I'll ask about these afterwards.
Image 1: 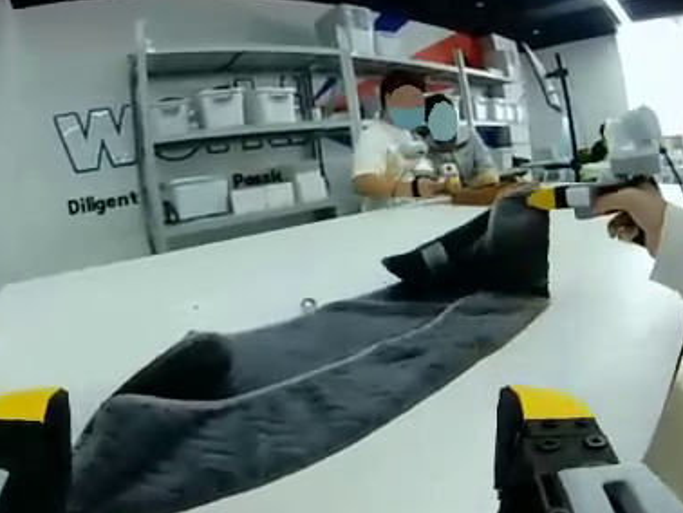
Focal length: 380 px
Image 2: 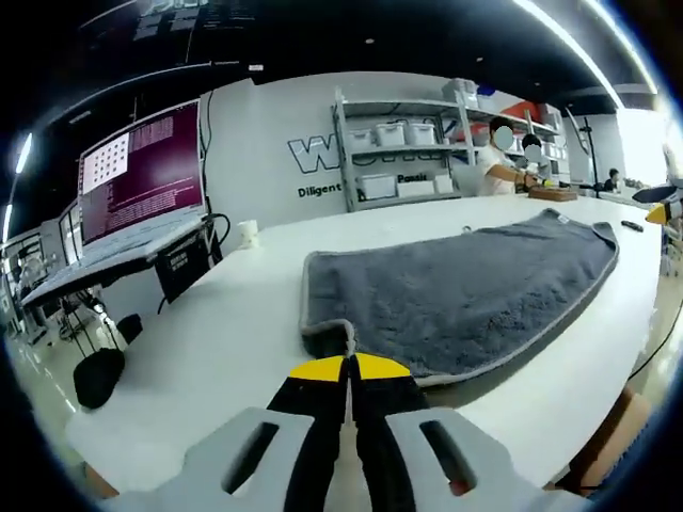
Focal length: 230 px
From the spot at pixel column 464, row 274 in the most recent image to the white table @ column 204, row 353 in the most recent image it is 12.3 inches.
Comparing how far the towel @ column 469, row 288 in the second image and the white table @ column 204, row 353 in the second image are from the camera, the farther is the towel.
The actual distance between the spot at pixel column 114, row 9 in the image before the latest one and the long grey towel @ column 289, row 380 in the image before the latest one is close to 123.2 inches.
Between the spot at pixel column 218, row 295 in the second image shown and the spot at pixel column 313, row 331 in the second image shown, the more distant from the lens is the spot at pixel column 218, row 295 in the second image shown.
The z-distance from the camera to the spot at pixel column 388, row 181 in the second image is 96.3 inches.
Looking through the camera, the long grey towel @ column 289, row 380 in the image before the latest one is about 13.4 inches away.
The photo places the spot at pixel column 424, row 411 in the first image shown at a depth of 11.6 inches.
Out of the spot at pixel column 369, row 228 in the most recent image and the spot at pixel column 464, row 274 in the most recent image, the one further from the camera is the spot at pixel column 369, row 228 in the most recent image.
